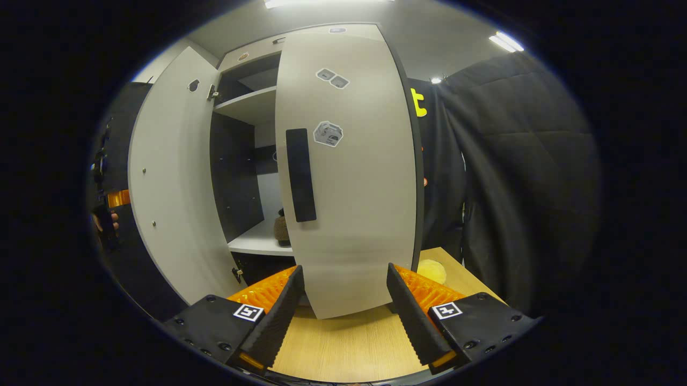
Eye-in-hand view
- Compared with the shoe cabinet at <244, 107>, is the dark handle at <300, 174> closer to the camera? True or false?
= true
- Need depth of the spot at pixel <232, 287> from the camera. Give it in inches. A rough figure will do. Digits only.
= 14
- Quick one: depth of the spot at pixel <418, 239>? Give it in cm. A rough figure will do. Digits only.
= 31
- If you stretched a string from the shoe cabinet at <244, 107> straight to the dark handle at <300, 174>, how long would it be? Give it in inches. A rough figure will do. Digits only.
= 16
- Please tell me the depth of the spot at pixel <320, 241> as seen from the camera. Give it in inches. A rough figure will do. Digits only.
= 11
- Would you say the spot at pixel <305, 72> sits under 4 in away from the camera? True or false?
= false
